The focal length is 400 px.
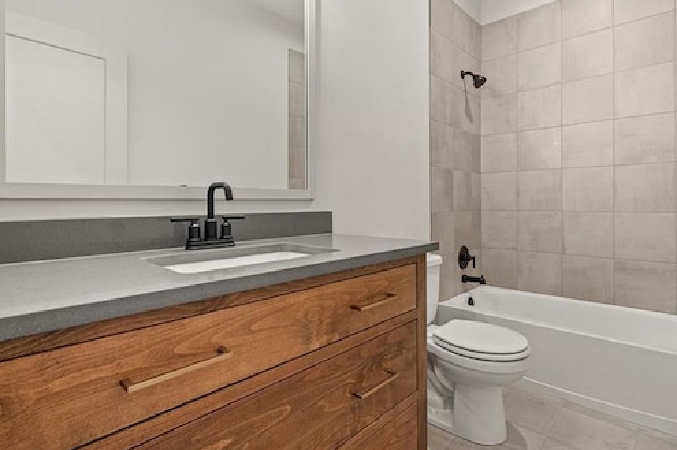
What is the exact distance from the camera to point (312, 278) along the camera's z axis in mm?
949

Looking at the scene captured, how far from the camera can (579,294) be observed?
8.56 ft

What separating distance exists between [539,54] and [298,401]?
2843mm

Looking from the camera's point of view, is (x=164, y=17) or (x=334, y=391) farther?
(x=164, y=17)

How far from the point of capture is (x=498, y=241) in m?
2.98

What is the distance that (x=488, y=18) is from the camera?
296 cm

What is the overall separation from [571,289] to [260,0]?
2.54 meters

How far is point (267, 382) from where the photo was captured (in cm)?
85

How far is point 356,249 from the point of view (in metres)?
1.21

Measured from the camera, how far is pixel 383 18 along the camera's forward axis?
2036mm

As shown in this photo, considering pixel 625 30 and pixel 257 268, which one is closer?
pixel 257 268

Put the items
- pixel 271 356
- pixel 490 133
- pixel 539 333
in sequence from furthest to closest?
pixel 490 133 > pixel 539 333 > pixel 271 356

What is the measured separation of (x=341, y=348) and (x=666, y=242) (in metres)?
2.31

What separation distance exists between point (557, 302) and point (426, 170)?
1266 millimetres

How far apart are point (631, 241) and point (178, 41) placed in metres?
2.67

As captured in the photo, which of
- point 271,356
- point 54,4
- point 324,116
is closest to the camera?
point 271,356

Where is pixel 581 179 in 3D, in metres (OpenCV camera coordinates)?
(1.62, -0.30, 2.57)

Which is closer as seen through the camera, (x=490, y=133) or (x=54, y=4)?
(x=54, y=4)

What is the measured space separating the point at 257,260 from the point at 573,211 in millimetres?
2262

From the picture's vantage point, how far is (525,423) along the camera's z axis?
1.96 metres

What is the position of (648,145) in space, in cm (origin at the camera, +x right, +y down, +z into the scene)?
(188, -48, 230)

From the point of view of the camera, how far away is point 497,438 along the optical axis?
5.93ft

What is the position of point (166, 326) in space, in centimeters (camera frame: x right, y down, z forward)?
(-28, 17, 70)
